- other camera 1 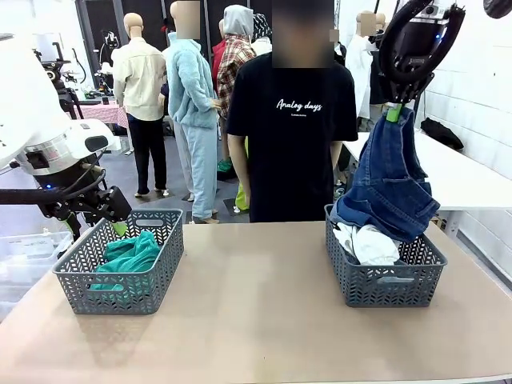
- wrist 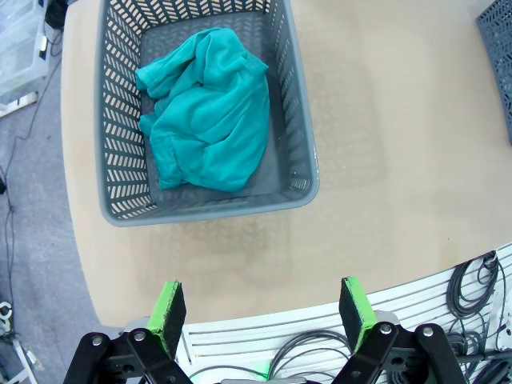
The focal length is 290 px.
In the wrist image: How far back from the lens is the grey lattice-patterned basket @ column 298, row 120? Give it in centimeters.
Roughly 29.5 cm
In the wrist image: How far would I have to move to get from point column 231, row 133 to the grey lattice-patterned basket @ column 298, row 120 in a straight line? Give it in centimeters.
Roughly 8.3 cm
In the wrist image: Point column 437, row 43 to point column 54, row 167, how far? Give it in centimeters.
Roughly 164.0 cm
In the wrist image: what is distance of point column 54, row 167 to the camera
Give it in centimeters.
Roughly 126.6 cm
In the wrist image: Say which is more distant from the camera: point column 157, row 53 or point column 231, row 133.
Point column 157, row 53
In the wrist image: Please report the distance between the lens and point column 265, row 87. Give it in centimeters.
Roughly 32.3 cm
